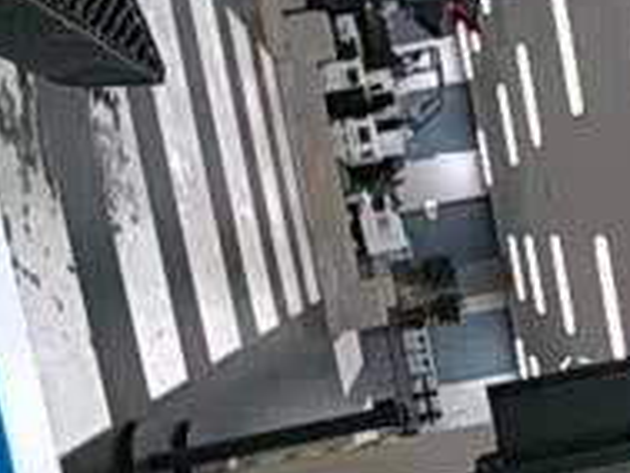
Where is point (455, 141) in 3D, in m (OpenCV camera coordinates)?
(2.302, -1.543, 11.716)

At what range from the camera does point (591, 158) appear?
6.265 m

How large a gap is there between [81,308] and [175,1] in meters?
2.265

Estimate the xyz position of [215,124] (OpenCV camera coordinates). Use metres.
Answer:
(-0.551, -0.633, 4.352)

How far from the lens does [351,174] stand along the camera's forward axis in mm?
10126

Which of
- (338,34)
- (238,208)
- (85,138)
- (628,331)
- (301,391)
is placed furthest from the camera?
(338,34)

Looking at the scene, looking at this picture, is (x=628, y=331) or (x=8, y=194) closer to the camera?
(x=8, y=194)

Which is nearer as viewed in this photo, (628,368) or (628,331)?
(628,368)

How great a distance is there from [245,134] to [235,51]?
65.9 centimetres

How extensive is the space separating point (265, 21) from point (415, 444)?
4.655 metres

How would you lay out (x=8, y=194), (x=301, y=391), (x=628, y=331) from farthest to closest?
(x=628, y=331) > (x=301, y=391) > (x=8, y=194)

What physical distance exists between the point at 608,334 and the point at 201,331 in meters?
4.386

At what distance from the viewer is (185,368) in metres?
3.071

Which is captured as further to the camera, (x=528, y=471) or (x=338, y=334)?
(x=338, y=334)

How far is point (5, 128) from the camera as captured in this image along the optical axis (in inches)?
85.40

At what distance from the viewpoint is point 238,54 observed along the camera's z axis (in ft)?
17.587

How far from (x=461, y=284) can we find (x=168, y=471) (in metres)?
9.488

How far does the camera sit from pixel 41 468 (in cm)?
61.0

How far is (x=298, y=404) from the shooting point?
16.176 feet

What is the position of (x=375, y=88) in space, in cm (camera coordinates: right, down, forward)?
(86.7, -204.3, 1018.3)

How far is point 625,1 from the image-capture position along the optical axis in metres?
4.749

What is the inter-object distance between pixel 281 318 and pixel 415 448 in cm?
214.7

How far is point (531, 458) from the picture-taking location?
1611 millimetres
